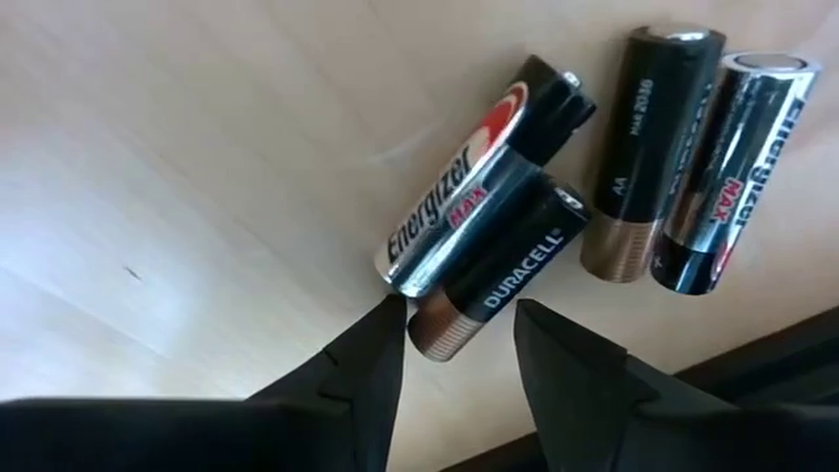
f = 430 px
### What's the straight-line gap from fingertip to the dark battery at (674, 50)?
2.8 inches

